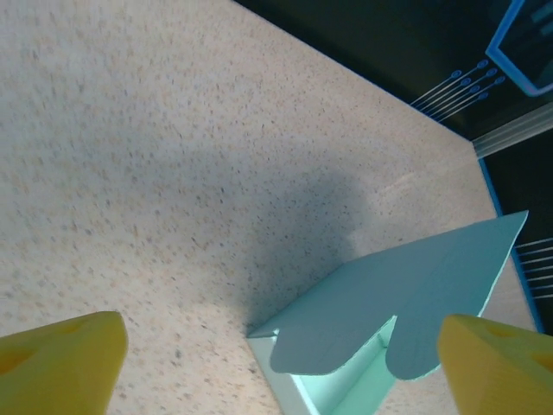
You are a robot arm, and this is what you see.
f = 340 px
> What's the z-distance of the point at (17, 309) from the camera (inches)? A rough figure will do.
8 inches
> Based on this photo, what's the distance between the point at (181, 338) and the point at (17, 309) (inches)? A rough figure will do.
4 inches
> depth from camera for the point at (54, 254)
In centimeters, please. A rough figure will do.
21 centimeters
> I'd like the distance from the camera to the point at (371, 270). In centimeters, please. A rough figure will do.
29 centimeters
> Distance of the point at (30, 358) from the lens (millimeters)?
67 millimeters
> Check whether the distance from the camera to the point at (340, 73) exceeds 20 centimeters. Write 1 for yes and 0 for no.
1
